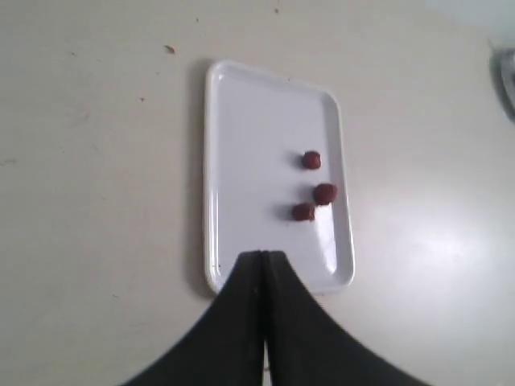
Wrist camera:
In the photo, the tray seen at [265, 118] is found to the right of the gripper.
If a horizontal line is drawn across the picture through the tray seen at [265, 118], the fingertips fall below it.
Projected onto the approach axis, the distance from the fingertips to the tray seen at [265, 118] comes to 35.7 cm.
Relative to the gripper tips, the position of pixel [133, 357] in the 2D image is lower.
